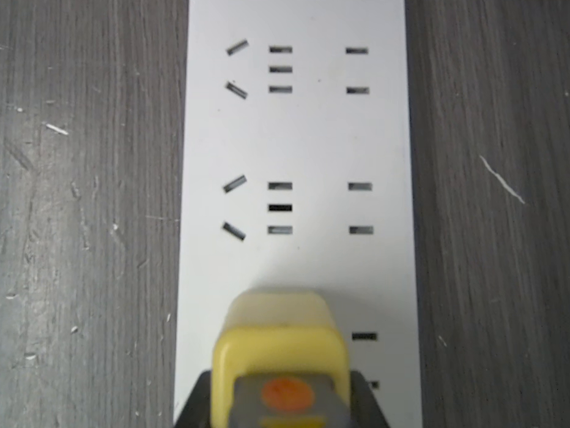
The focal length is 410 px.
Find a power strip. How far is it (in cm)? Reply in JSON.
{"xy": [296, 210], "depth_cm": 12.6}
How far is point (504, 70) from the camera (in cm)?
16.3
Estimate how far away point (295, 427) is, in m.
0.062
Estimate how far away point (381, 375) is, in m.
0.120
